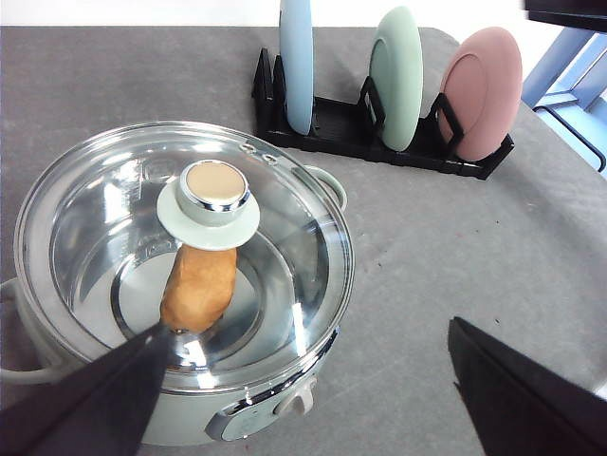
(1) If someone said the steamer lid is to the right of the orange-brown potato in this photo, would they be wrong?
Solution: Yes
(2) If a spotlight sweeping sideways lit the steamer lid first and then the orange-brown potato, which way was it moving, right or left?
Solution: Right
